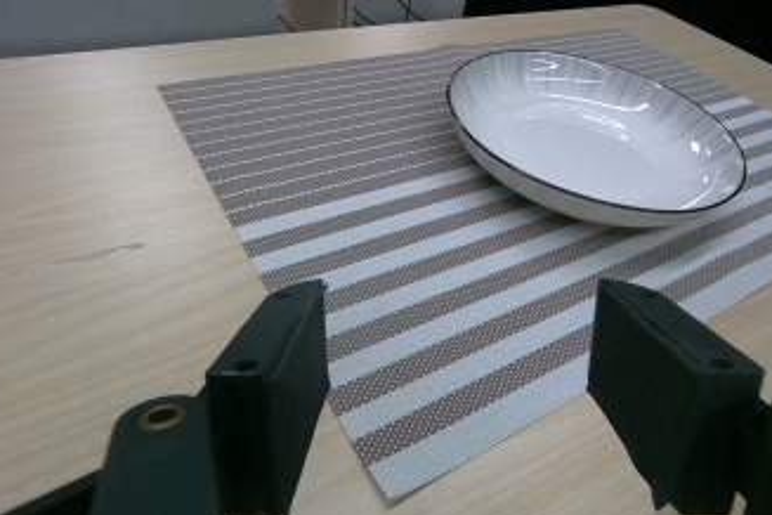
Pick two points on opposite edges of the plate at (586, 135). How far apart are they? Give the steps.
Physical size ≈ 17.5 cm
Opposite edges: (447, 92), (738, 189)
Size in pixels = √((738 − 447)² + (189 − 92)²) = 307 px
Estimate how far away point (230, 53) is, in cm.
37.8
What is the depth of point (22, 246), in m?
0.224
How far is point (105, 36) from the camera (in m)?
1.782
